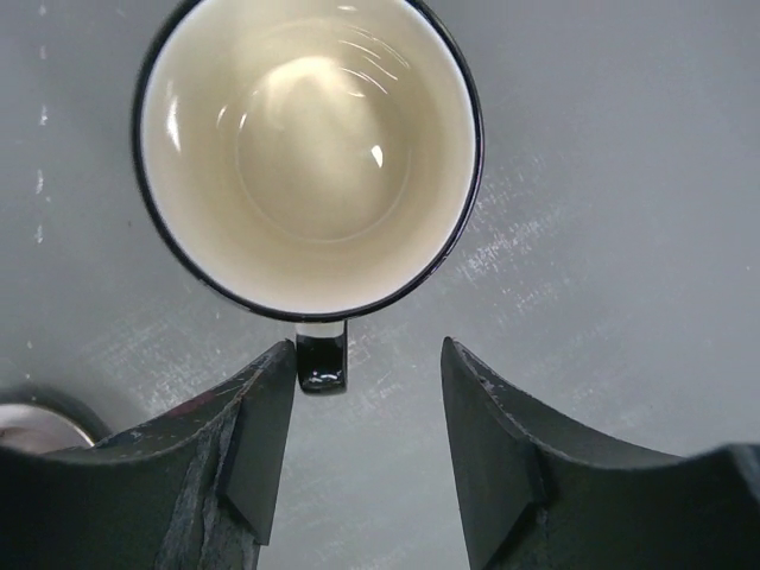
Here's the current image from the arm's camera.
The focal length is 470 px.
### From the camera, how far is the mug at 306,131? Tell me briefly.
Roughly 183 millimeters.

### Does the mug at 306,131 lie on the left-hand or right-hand side of the gripper? Tell me briefly.
Should be left.

